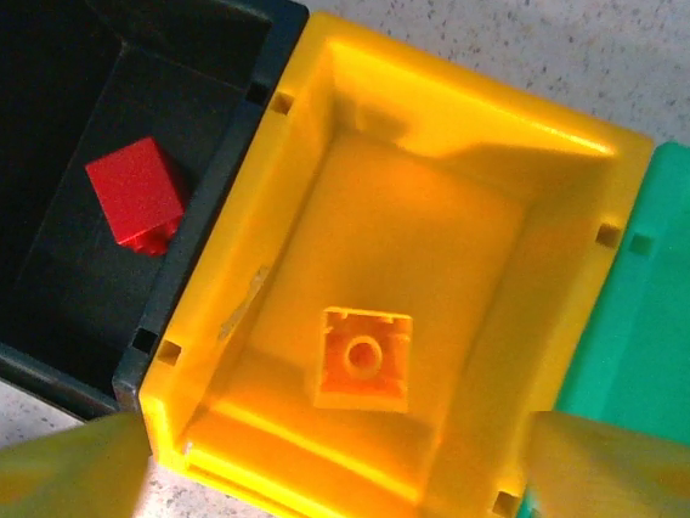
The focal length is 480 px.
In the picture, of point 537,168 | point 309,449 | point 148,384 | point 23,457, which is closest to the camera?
point 23,457

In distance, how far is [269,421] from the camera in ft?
0.71

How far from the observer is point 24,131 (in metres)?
0.20

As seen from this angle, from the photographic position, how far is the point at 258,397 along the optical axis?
0.22 m

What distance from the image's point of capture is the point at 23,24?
18.1 cm

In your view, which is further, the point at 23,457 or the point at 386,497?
the point at 386,497

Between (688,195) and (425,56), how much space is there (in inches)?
3.82

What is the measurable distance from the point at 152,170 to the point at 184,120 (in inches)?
1.82

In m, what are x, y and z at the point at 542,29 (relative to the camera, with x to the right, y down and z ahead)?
(0.098, -0.113, 0.237)

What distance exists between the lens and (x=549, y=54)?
0.23 meters

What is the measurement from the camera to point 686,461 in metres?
0.07

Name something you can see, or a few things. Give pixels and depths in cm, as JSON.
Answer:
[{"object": "green bin", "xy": [656, 330], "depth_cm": 22.0}, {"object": "black bin", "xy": [12, 85], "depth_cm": 18.7}, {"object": "yellow bin", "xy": [462, 123], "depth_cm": 17.2}]

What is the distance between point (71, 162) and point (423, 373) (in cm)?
20.3

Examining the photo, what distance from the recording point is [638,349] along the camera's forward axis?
0.719 ft

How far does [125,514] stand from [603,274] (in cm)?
14.3

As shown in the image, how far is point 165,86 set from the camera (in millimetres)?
237

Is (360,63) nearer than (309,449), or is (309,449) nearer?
(360,63)

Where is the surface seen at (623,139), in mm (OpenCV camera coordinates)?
(88, -38, 152)
